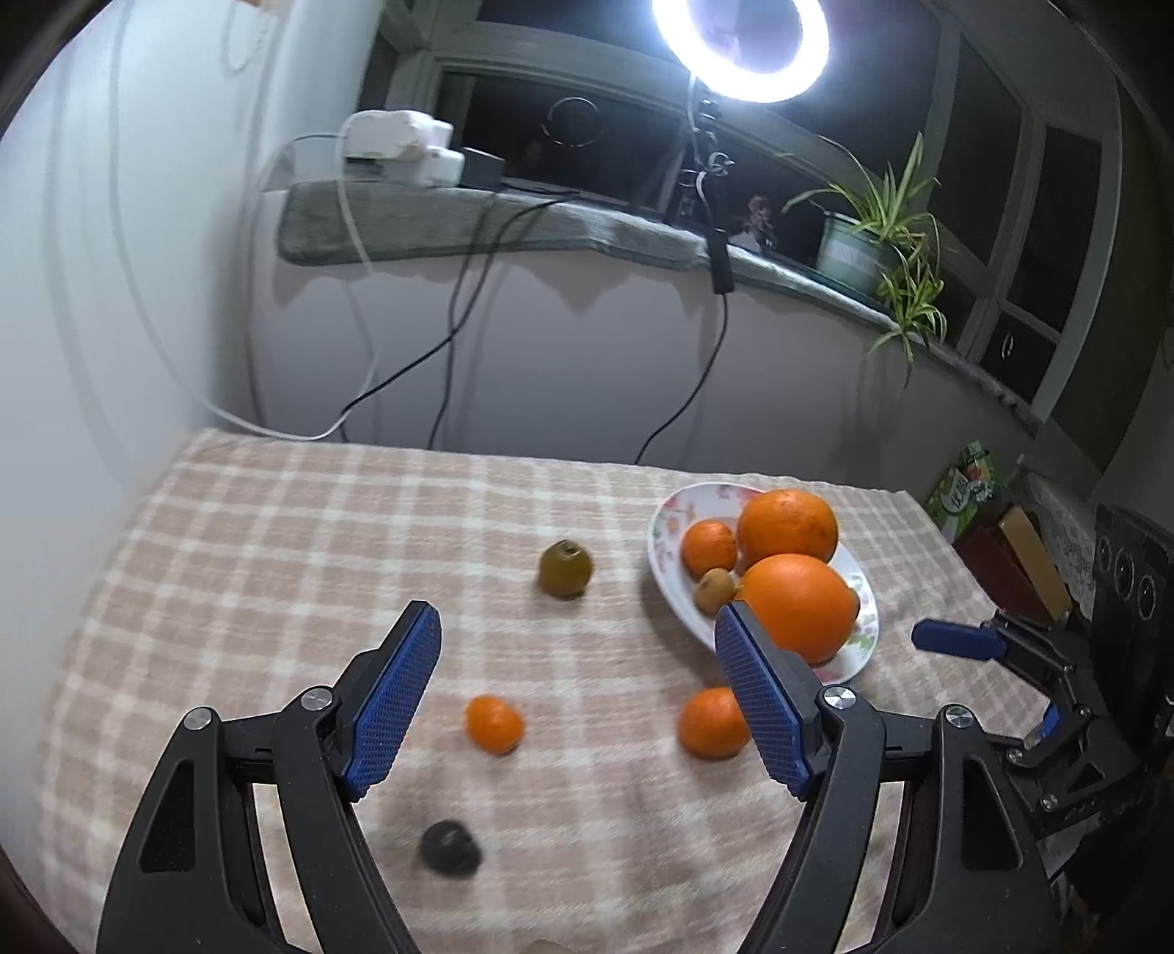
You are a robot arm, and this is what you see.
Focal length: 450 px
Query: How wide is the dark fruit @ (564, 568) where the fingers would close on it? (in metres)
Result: ~0.030 metres.
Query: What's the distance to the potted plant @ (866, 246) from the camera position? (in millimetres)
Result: ~472 millimetres.
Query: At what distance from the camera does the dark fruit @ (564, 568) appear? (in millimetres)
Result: ~252 millimetres.
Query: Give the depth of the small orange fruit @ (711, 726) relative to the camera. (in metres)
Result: ~0.183 metres.
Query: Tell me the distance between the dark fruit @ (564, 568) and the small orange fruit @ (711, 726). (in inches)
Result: ~4.7 inches.
